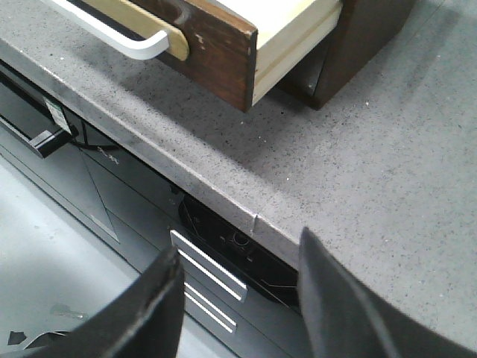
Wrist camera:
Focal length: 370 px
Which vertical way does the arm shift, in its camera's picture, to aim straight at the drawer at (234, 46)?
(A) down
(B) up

B

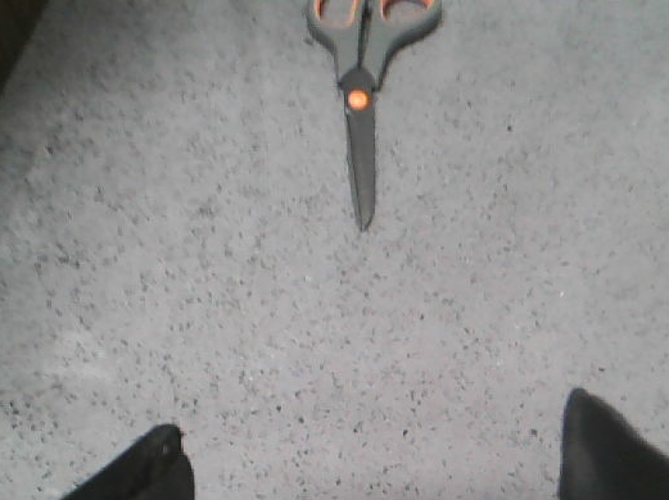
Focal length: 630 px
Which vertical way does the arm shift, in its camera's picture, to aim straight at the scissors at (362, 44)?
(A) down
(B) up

B

